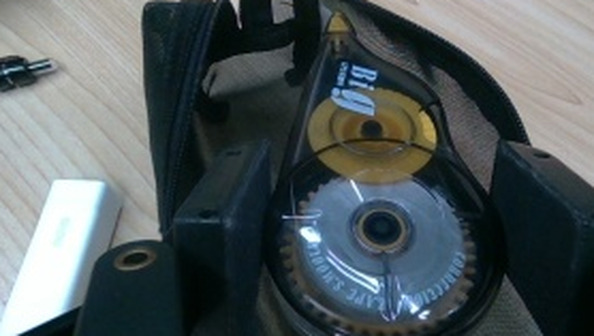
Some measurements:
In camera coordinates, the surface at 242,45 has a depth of 19.1 cm.
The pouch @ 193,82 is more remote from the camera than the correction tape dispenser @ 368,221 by 3.4 cm.
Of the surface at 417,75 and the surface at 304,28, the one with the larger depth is the surface at 304,28.
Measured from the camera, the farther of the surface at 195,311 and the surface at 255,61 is the surface at 255,61.
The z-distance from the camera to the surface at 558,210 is 7.2 cm.
